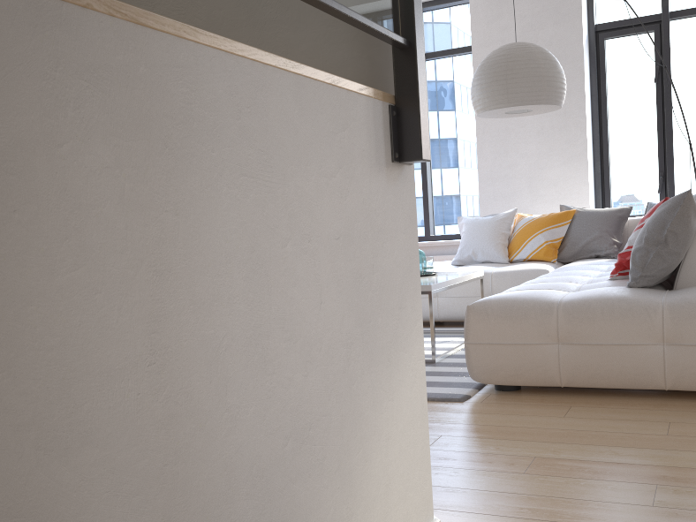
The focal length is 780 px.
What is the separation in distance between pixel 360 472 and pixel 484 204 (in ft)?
20.6

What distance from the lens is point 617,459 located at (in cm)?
248

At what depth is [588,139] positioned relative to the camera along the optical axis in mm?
7181

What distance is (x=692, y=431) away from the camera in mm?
2756

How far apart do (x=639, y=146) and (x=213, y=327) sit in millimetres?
7039

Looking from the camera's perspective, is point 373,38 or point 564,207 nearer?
point 373,38

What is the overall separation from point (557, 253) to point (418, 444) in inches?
181

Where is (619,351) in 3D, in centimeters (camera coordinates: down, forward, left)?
(38, 326, -112)

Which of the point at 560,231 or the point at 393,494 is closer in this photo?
the point at 393,494

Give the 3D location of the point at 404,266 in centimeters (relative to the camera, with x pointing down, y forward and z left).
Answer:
(1, 169, -12)

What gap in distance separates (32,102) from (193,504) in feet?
1.71

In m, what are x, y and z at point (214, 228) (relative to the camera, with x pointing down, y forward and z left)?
(-0.04, 1.05, 0.18)

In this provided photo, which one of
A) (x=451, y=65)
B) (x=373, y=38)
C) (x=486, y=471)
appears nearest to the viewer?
(x=373, y=38)

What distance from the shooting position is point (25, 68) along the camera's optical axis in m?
0.76

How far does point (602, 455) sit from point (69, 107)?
2198 mm

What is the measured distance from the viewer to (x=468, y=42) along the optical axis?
7957 millimetres

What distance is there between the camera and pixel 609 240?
19.5ft

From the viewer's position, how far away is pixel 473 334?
3.51 metres

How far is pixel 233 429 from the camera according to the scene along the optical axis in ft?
3.50

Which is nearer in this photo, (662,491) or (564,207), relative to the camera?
(662,491)

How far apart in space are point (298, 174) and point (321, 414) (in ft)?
1.32

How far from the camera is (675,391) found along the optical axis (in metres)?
3.37

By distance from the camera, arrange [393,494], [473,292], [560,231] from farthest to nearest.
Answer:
[560,231]
[473,292]
[393,494]
